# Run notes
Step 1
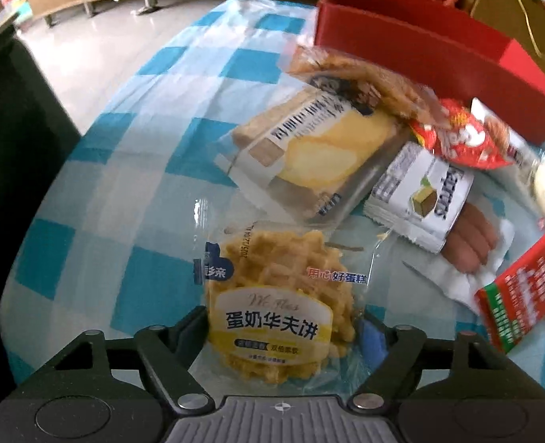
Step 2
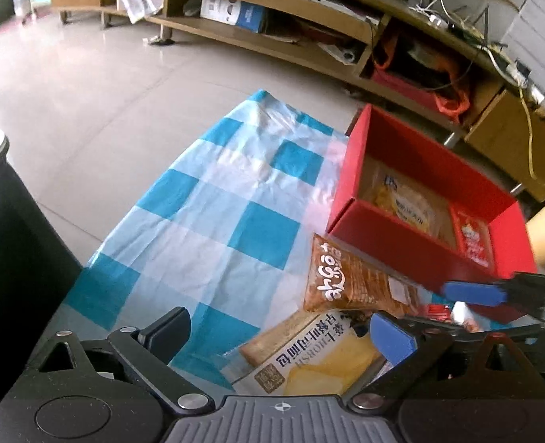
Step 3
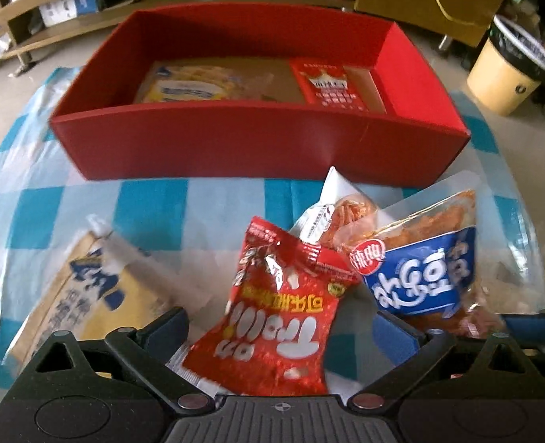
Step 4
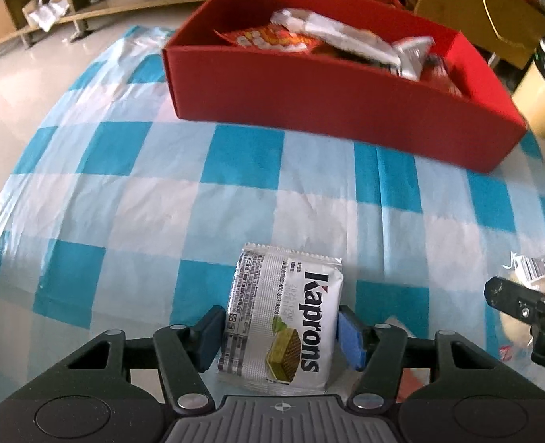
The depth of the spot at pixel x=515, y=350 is 6.2 inches.
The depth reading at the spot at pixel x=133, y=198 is 7.6 inches.
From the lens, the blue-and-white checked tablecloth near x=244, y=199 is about 7.7 inches away.
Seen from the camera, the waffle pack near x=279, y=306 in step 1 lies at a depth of 4.8 inches.
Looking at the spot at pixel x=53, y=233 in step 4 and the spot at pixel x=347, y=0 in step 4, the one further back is the spot at pixel x=347, y=0 in step 4.
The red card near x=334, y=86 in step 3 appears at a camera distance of 10.3 inches.
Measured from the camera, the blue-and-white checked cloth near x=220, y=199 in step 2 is 11.2 inches away.
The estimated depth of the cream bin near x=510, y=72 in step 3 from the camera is 22.5 inches.
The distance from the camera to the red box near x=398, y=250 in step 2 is 10.1 inches.
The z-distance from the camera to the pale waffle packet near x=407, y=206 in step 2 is 12.0 inches.
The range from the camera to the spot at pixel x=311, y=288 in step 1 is 5.1 inches.
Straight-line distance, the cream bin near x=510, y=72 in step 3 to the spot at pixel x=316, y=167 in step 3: 33.6 inches.
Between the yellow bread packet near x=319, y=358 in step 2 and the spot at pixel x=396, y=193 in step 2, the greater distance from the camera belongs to the spot at pixel x=396, y=193 in step 2.
